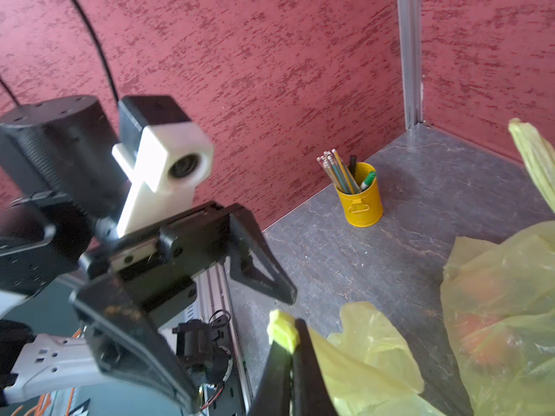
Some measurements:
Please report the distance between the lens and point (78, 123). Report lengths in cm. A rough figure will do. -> approximately 16 centimetres
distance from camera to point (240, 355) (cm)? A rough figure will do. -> approximately 51 centimetres
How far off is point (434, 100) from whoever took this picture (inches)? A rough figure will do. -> approximately 25 inches
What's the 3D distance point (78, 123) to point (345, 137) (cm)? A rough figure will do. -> approximately 63 centimetres
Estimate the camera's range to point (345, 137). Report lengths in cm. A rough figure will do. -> approximately 68 centimetres
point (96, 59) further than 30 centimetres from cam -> yes
